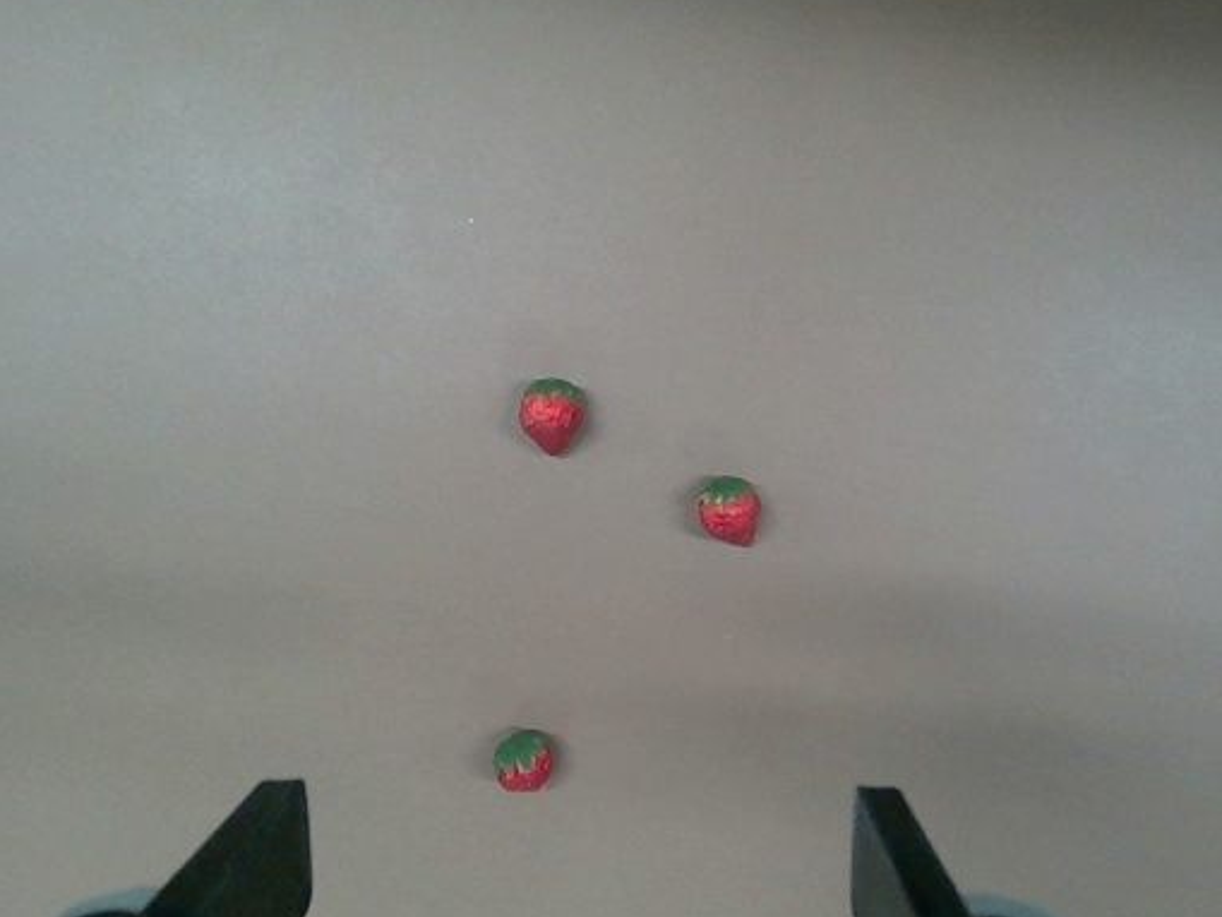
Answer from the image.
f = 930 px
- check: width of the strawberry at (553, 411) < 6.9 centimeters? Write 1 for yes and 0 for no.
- 1
